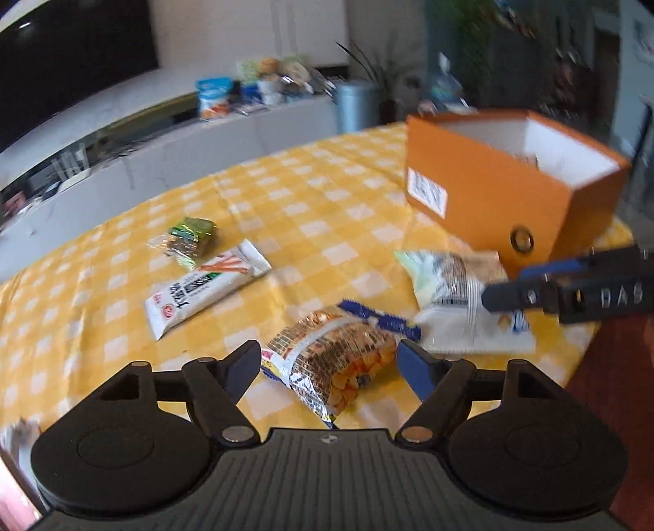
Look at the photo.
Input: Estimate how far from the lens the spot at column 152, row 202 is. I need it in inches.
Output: About 18.4 inches
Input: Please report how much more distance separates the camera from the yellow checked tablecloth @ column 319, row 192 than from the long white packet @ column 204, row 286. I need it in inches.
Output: About 5.6 inches
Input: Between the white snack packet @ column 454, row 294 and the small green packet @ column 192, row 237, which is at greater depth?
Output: The small green packet
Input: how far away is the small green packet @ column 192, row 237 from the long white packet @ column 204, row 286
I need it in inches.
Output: About 2.6 inches
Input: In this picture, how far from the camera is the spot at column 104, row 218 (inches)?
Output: About 47.3 inches
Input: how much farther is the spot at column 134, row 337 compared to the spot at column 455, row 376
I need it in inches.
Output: About 6.3 inches
